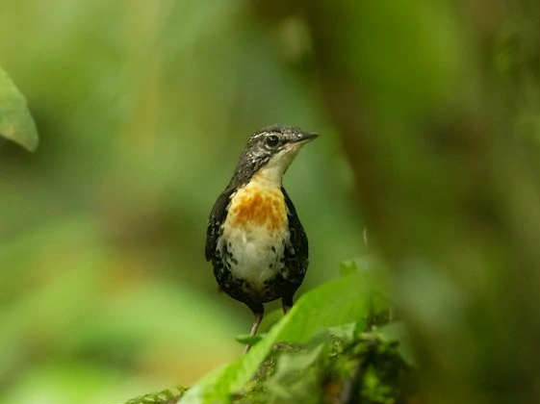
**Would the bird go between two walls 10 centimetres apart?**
yes

